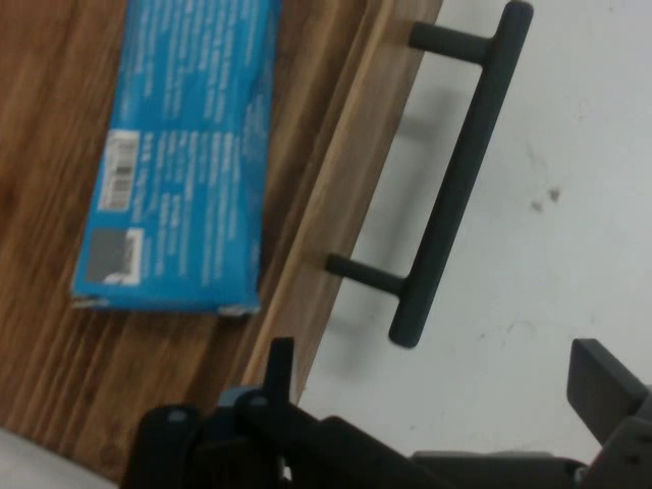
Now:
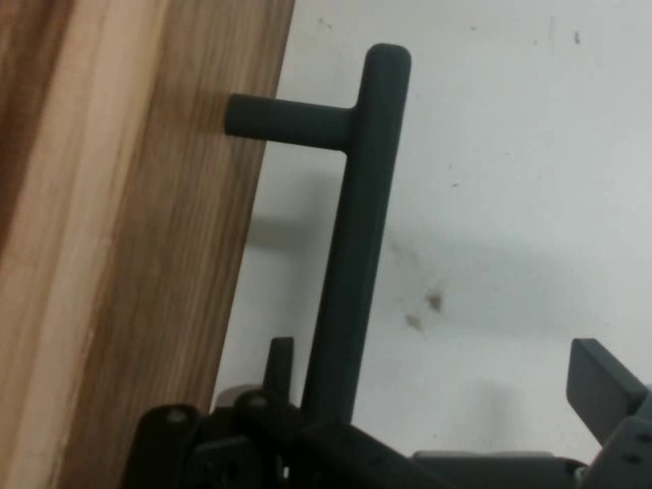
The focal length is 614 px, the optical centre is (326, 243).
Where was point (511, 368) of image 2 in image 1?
[601, 245]
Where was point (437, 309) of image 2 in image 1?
[555, 200]
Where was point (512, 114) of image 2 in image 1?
[631, 73]
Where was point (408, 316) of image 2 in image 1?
[532, 202]
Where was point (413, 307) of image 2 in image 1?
[537, 196]
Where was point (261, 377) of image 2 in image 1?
[424, 229]
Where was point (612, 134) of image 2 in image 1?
out of view
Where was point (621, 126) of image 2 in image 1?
out of view
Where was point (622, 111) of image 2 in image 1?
out of view
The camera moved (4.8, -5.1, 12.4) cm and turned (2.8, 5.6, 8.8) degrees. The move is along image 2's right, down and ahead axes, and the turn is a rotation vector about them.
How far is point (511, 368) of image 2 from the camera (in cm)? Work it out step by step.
In image 1: (601, 245)
Lens distortion: small
Without the rotation = (601, 245) rotated by (-2.8, -5.6, -8.8) degrees = (531, 238)
Disparity in y = 238 − 368 = -130 px
Pixels from centre = 238 − 243 = -5 px
Depth = (focal length × move down − pixels from centre × move ahead) / disparity = (614 × (-5.1) − (-5) × 12.4) / (-130) = (-3131.4 − (-62)) / (-130) = -3069.4 / (-130) = 23.6 cm
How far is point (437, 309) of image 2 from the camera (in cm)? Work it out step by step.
In image 1: (555, 200)
Lens distortion: small
Without the rotation = (555, 200) rotated by (-2.8, -5.6, -8.8) degrees = (482, 202)
Disparity in y = 202 − 309 = -107 px
Pixels from centre = 202 − 243 = -41 px
Depth = (focal length × move down − pixels from centre × move ahead) / disparity = (614 × (-5.1) − (-41) × 12.4) / (-107) = (-3131.4 − (-508.4)) / (-107) = -2623 / (-107) = 24.5 cm
